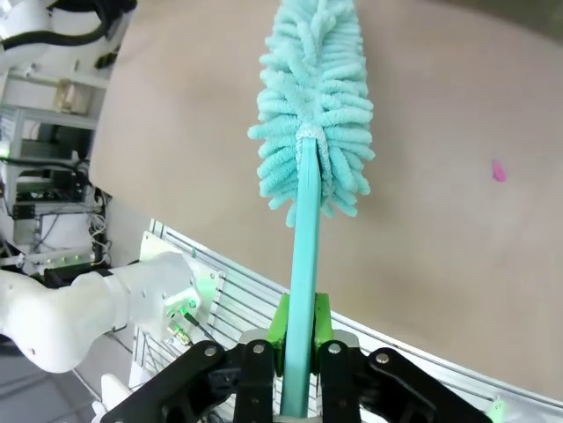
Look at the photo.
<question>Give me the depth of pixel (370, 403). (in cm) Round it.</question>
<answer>around 9 centimeters</answer>
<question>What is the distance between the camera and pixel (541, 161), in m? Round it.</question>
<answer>around 0.24 meters</answer>
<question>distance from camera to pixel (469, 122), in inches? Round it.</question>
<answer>around 11 inches</answer>
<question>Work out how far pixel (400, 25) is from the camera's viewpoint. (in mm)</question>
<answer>around 302 millimeters</answer>
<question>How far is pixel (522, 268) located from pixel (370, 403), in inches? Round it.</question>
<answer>around 11 inches</answer>
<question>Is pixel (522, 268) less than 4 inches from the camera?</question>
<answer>no</answer>
